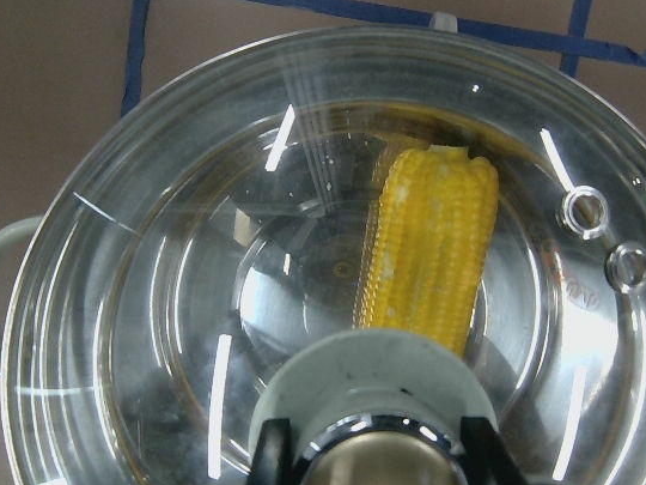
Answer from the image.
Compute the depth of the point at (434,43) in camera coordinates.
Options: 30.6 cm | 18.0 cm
18.0 cm
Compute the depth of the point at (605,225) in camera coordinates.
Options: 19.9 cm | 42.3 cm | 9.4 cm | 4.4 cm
19.9 cm
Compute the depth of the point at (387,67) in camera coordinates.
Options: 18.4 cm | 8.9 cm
18.4 cm
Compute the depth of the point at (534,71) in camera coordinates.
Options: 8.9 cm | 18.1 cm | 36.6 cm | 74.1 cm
18.1 cm
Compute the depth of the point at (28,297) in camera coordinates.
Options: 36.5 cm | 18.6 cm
18.6 cm
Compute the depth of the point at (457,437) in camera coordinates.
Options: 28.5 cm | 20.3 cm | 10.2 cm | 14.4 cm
14.4 cm
